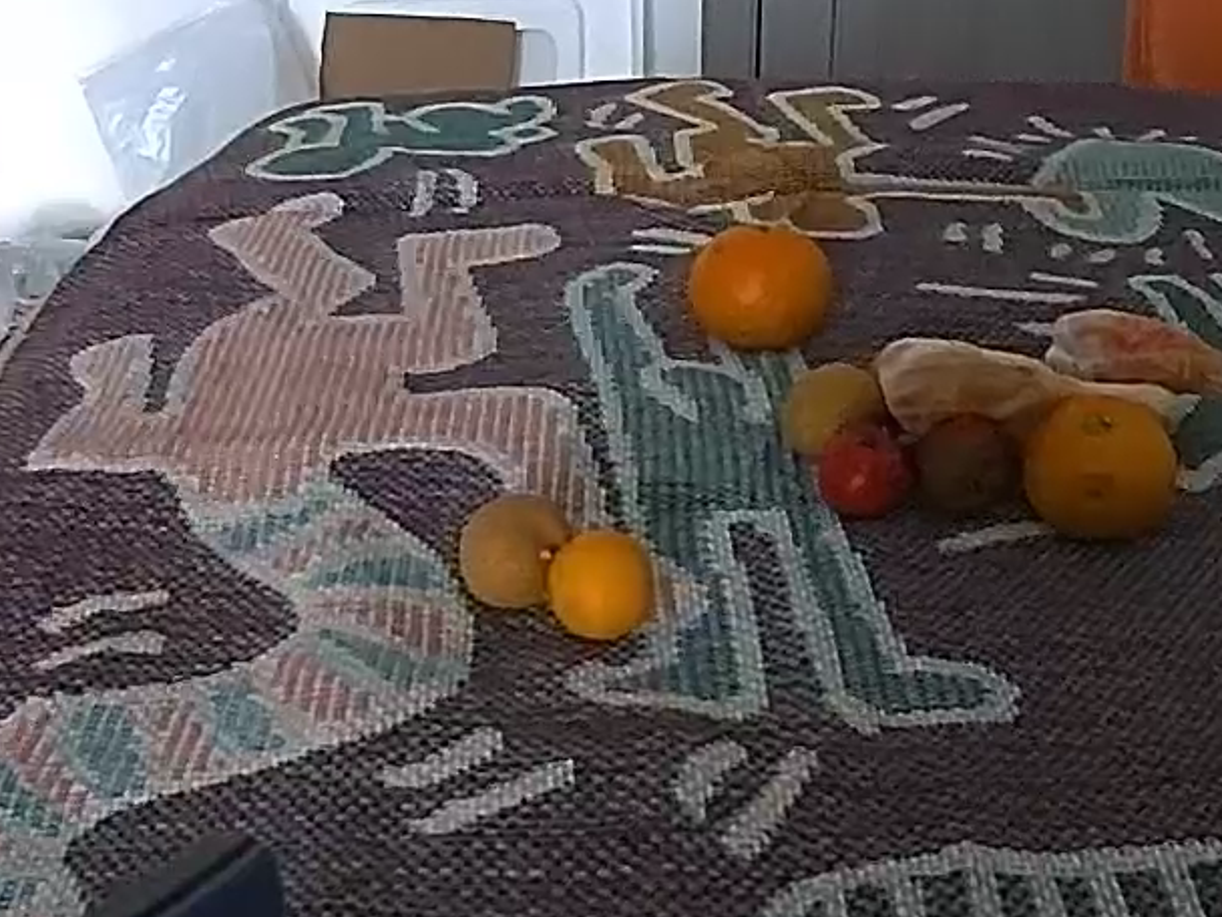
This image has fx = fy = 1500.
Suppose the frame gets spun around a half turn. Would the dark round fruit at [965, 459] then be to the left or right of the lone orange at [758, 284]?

left

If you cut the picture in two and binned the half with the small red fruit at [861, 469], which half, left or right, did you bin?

right

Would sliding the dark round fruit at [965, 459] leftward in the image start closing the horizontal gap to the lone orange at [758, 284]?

yes

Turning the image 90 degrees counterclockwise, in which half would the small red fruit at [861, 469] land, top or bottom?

top

